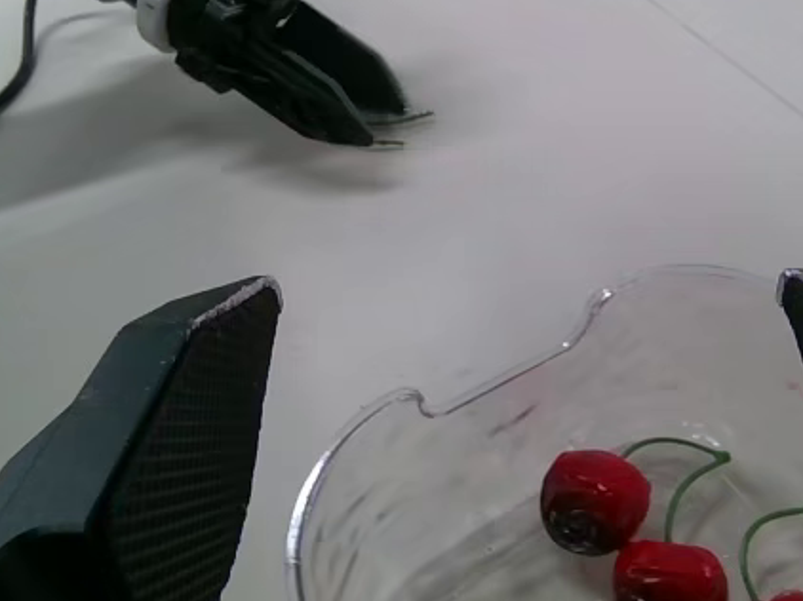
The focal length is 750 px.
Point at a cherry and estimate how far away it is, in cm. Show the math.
Pixel: (592, 493)
Edges: (541, 504), (647, 504)
Size in pixels = 647 - 541 = 106 px
Physical size ~ 3.0 cm
Distance = focal length * physical size / size in pixels = 750 * 3.0 / 106 = 21.2 cm
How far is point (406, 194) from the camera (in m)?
0.329
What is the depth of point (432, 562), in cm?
22.3
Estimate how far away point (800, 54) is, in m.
0.418
